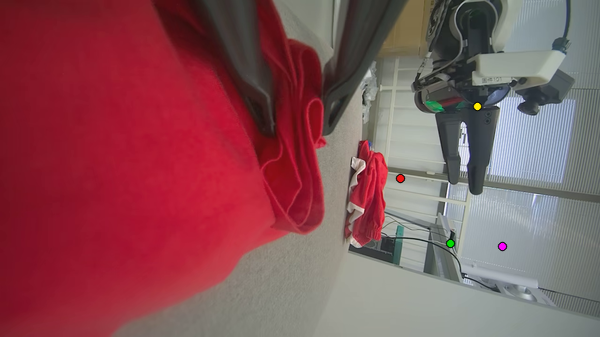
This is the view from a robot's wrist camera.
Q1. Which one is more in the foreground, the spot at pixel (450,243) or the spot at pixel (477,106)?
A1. The spot at pixel (477,106).

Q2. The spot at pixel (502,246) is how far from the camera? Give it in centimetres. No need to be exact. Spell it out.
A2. One hundred ninety-eight centimetres.

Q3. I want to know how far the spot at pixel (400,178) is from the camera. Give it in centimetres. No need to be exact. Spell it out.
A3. Two hundred forty-two centimetres.

